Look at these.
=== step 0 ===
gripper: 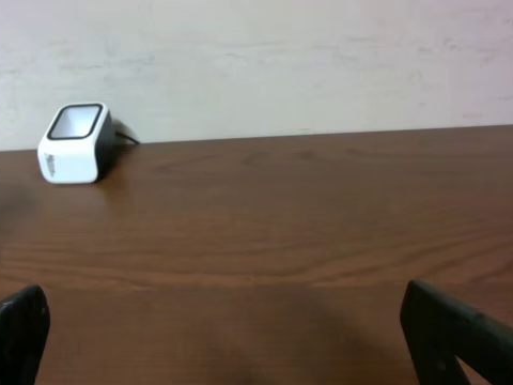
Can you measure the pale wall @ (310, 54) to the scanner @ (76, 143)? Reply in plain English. The real-world distance between the pale wall @ (310, 54) and the scanner @ (76, 143) is approximately 36.8 centimeters.
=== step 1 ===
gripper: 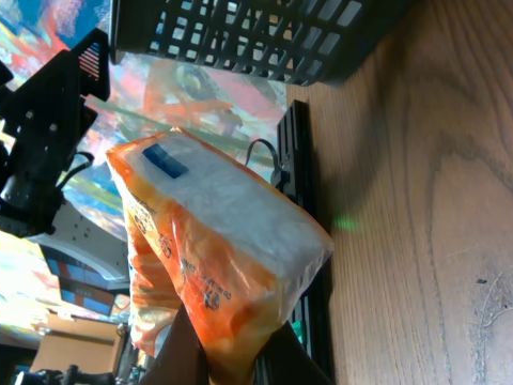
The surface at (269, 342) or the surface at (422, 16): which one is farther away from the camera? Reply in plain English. From the camera's viewpoint, the farther of the surface at (269, 342) and the surface at (422, 16) is the surface at (422, 16).
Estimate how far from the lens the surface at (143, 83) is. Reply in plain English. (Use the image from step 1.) Along the camera's viewing axis, the surface at (143, 83) is 96.9 centimeters out.
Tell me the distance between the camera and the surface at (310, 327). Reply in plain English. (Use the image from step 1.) From the lens, the surface at (310, 327) is about 34.3 centimeters away.
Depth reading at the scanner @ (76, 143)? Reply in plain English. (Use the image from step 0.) From where the picture was taken, the scanner @ (76, 143) is about 45.5 centimeters away.
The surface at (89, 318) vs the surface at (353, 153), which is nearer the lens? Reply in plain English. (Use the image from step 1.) Between the surface at (89, 318) and the surface at (353, 153), the one closer to the camera is the surface at (353, 153).
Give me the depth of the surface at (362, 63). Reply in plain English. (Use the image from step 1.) From where the picture was taken, the surface at (362, 63) is about 41.5 centimeters away.
